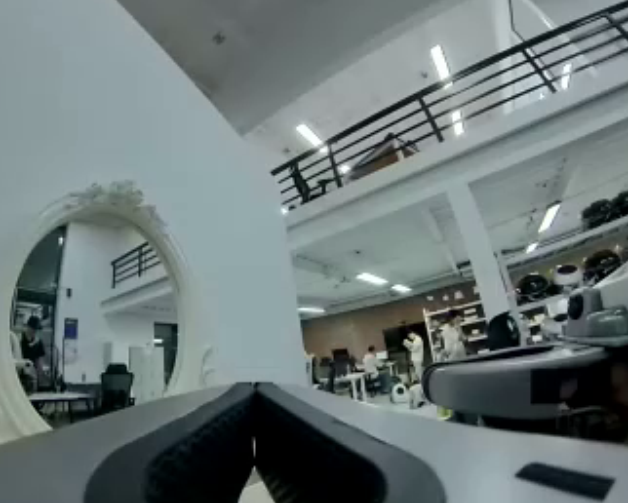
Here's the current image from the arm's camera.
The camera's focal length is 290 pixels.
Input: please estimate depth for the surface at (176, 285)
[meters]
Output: approximately 0.790 m
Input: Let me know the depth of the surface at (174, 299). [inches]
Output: approximately 31.1 in
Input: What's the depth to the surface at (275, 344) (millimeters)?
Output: approximately 1107 mm
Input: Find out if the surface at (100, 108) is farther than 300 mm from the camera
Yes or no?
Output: yes
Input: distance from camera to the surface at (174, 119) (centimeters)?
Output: approximately 100.3 cm
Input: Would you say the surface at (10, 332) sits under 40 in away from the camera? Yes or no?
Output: yes
